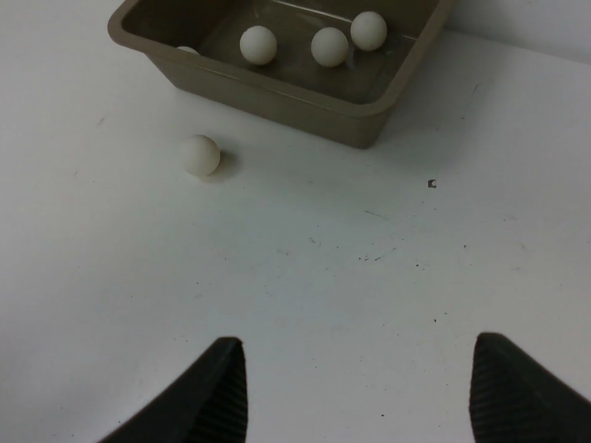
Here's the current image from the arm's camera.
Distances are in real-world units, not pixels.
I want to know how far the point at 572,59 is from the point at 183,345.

It's about 494 millimetres.

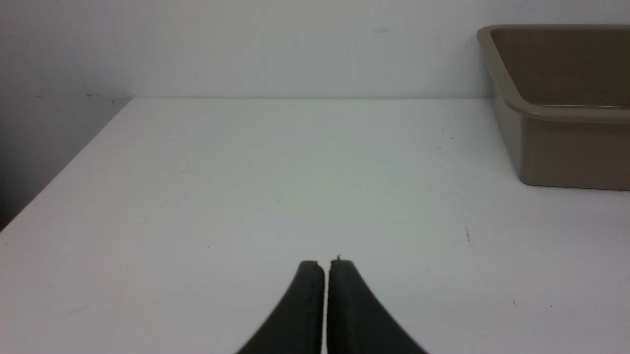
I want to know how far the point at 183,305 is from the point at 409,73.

It's about 390 millimetres.

